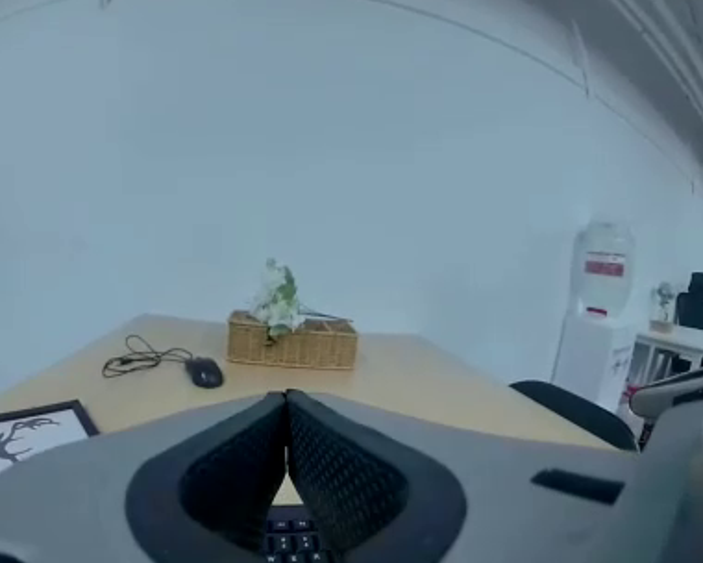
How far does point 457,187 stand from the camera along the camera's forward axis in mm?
1061

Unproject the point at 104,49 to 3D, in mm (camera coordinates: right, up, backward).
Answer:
(-864, 881, -562)

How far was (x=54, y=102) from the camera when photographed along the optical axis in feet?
1.729

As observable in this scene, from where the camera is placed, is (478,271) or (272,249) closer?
(272,249)

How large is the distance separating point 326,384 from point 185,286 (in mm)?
564

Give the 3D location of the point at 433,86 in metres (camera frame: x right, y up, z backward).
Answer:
(0.368, 0.759, -0.990)

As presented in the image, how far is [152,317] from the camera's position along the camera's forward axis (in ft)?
2.403

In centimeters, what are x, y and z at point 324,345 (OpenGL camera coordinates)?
(-5.8, -14.8, -64.2)

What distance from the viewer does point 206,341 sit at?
0.658 meters

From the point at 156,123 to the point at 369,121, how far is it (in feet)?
2.457

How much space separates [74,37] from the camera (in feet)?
1.635

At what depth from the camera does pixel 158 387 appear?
39.7cm

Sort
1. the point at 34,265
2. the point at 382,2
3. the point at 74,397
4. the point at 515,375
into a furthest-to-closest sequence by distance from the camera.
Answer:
the point at 515,375
the point at 382,2
the point at 34,265
the point at 74,397

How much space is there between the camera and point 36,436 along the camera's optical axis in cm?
17.9

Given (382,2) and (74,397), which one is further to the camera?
(382,2)

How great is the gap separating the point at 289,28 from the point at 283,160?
541 mm

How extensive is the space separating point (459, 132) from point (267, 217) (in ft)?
2.733

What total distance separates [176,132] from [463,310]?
1.238m

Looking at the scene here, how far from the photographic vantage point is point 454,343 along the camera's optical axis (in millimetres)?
1130

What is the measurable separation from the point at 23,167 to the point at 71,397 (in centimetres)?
100.5

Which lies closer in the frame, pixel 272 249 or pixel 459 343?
pixel 272 249

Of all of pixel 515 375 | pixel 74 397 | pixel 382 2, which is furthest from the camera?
pixel 515 375

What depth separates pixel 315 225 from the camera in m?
0.904
